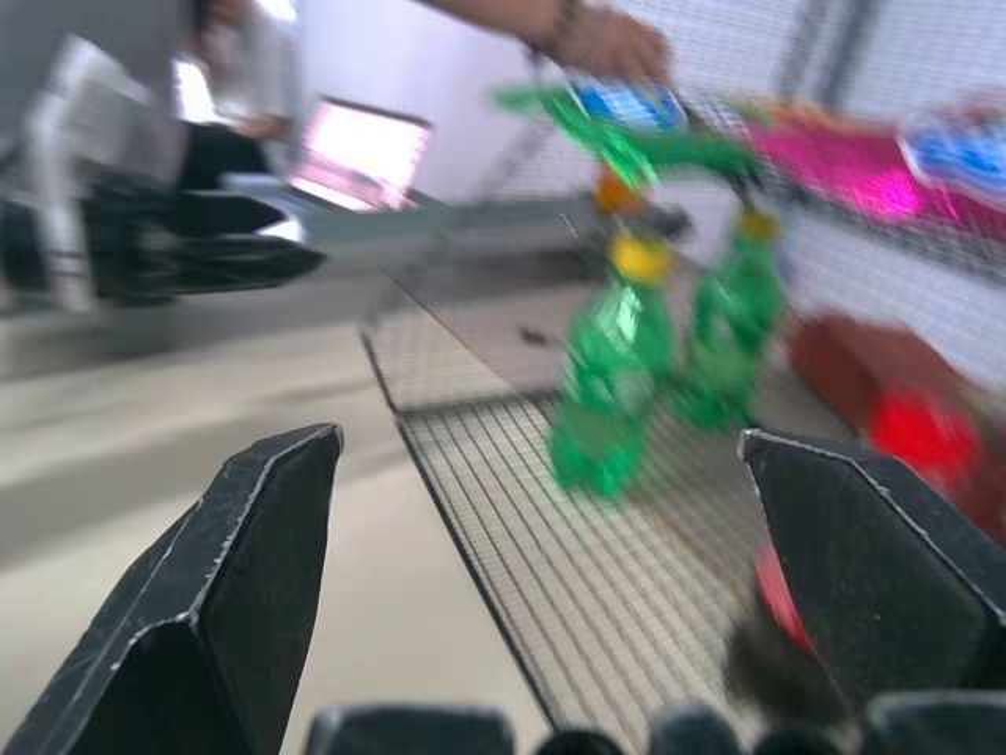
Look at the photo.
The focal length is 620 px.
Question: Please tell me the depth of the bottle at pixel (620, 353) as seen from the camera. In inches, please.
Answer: 12.6in

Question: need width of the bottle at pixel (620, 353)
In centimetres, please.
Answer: 5.3cm

